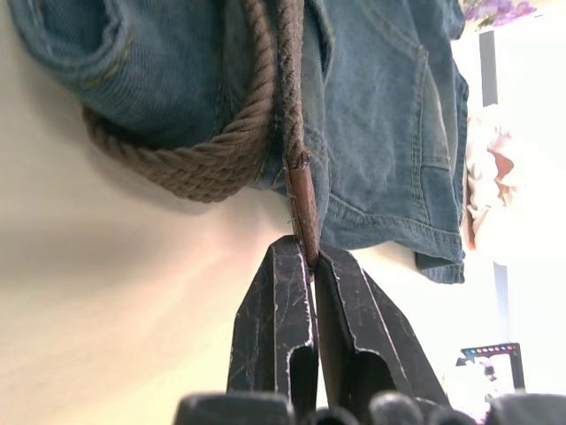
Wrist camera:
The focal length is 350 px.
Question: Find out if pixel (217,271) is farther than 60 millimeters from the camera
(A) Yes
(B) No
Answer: (A)

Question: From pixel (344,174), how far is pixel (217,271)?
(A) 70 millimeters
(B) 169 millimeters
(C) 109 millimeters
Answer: (C)

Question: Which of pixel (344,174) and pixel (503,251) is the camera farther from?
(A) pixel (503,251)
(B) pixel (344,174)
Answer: (A)

